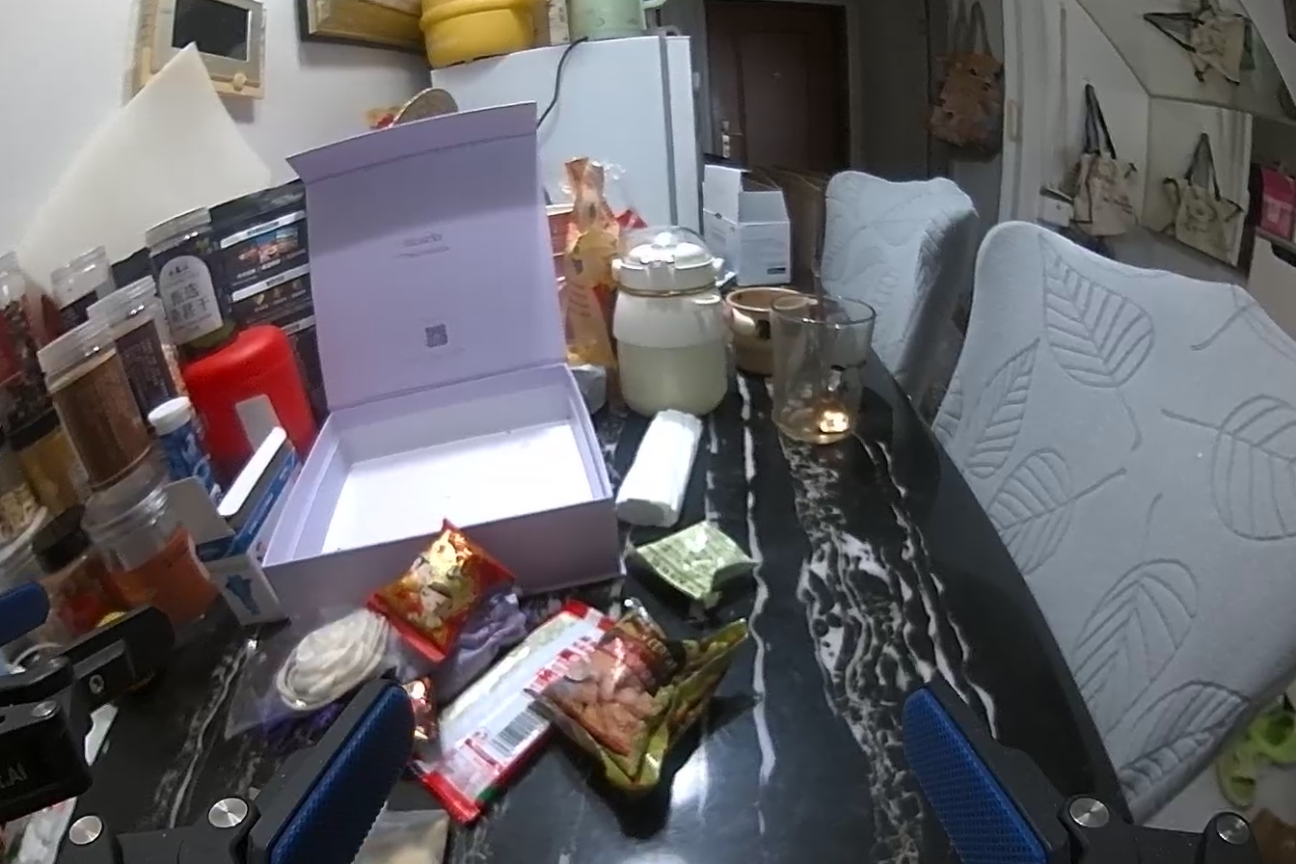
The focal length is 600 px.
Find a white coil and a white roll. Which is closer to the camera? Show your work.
White coil: at (330, 657), depth: about 27.8 cm
White roll: at (662, 469), depth: about 42.4 cm
Depths: 27.8 < 42.4
Closer: white coil
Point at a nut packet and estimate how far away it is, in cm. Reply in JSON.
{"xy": [622, 698], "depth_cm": 23.8}
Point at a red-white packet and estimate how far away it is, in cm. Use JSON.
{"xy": [499, 724], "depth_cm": 26.6}
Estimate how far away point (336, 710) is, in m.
0.268
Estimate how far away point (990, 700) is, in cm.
26.6
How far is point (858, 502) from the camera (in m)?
0.414
